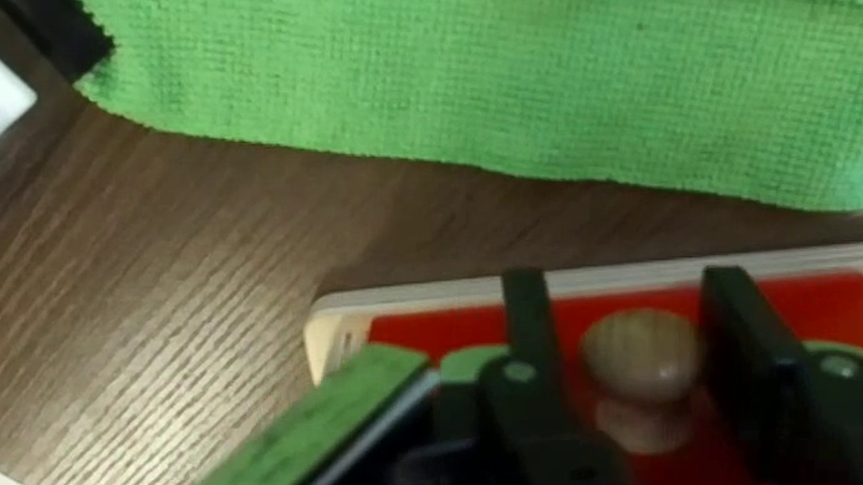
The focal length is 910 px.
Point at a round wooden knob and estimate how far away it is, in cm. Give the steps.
Pixel: (643, 341)
Edge pixels: (641, 309), (641, 453)
Apparent size = 453 − 309 = 144 px
Physical size ≈ 2.6 cm
Distance from the camera = focal length × physical size / apparent size = 910 × 2.6 / 144 = 16.4 cm
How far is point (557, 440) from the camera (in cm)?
10.3
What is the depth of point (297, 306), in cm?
22.7
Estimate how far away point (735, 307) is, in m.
0.151
